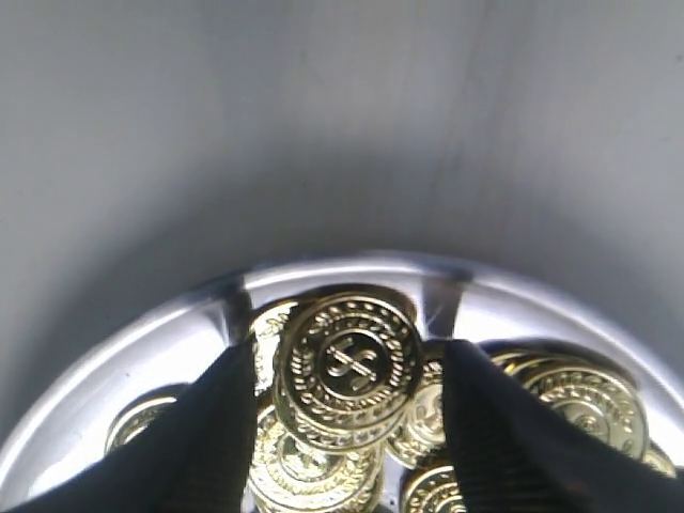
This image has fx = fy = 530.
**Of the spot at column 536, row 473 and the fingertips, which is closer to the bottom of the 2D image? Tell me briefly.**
The spot at column 536, row 473 is closer to the bottom edge than the fingertips.

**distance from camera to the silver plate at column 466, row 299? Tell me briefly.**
Estimated at 127 millimeters.

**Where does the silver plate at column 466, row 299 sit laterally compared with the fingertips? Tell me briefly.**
About 29 millimeters right.

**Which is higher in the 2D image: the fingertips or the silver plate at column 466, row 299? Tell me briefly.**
In the 2D image, the silver plate at column 466, row 299 appears higher than the fingertips.

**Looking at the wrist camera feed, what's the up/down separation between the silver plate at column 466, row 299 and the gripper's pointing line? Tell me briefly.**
Target offset 15 millimeters up.

